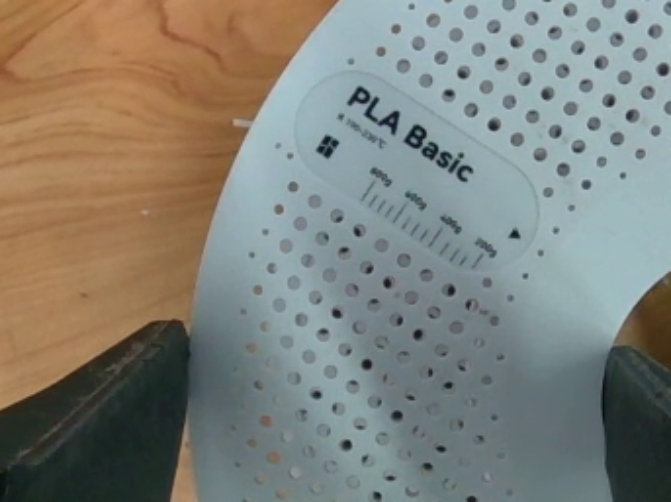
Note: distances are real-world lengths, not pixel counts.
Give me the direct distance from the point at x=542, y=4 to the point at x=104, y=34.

The real-world distance between the point at x=542, y=4 and the point at x=104, y=34 is approximately 11.9 cm.

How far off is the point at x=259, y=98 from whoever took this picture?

The point at x=259, y=98 has a depth from the camera of 21.4 cm.

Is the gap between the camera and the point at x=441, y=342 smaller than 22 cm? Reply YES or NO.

YES

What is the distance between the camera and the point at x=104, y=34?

Measured from the camera, the point at x=104, y=34 is 21.4 cm away.

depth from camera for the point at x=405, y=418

From the lens, the point at x=405, y=418 is about 14.5 cm away.

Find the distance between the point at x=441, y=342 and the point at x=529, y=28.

As the crow flies, the point at x=441, y=342 to the point at x=529, y=28 is 5.5 cm.

